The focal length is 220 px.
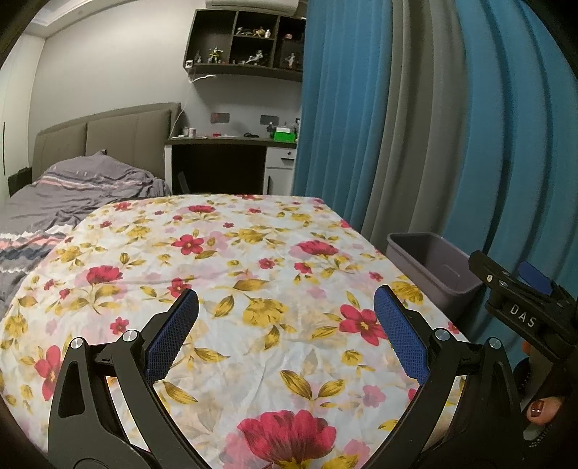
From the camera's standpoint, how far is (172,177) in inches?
54.26

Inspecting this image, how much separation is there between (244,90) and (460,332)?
2.15 metres

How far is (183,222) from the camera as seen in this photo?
20.01 inches

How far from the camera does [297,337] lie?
0.25 metres

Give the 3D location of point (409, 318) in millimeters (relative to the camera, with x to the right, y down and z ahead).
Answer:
(50, 37, 75)

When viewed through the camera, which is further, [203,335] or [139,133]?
[139,133]

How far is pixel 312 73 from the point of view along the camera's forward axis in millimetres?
1175

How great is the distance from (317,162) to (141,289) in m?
1.09

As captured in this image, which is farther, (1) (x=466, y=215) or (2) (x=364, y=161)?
(2) (x=364, y=161)

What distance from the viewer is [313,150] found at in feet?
4.03

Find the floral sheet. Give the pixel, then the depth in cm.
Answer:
[253,275], 35.9 cm

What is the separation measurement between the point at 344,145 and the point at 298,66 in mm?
1242

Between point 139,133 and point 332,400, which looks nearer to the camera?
point 332,400

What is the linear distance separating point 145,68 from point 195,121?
0.80 m

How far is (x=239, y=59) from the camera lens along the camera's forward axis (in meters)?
1.41

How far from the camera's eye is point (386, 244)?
68.2cm

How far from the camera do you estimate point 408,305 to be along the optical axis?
318 millimetres

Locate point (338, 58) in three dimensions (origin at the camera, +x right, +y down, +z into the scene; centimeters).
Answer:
(27.2, -89.2, 86.5)
